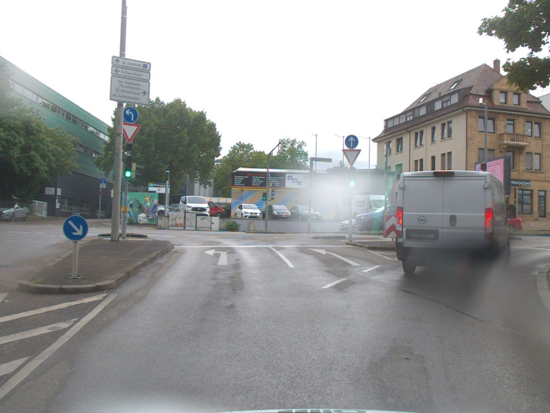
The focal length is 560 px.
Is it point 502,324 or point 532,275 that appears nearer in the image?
point 502,324

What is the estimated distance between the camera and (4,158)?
156 feet

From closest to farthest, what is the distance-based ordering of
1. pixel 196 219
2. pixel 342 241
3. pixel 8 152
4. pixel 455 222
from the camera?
pixel 455 222 → pixel 342 241 → pixel 196 219 → pixel 8 152

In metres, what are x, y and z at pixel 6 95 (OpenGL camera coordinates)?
(-25.70, 10.09, -54.00)

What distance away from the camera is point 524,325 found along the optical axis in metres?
7.03

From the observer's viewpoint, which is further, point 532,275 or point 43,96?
point 43,96

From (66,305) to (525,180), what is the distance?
55.1 m

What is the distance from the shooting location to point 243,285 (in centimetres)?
970

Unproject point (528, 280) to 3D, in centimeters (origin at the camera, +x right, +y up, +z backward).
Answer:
(519, -145, -1122)

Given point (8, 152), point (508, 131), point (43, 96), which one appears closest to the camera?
point (8, 152)

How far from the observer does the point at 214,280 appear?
1018 centimetres

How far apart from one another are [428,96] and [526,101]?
45.7 feet

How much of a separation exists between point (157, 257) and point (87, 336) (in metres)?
8.12

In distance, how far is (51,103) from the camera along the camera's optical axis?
75281 mm

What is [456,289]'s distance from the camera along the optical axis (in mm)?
10707

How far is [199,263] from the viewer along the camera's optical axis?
13.3 meters

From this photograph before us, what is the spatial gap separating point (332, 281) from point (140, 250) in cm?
646

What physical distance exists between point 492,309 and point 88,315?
18.6ft

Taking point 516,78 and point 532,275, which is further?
point 516,78

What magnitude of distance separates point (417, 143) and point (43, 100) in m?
47.9

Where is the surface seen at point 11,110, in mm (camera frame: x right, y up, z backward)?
(-25336, 8796, -54258)

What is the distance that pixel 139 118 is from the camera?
2180 cm

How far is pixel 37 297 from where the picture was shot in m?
8.38
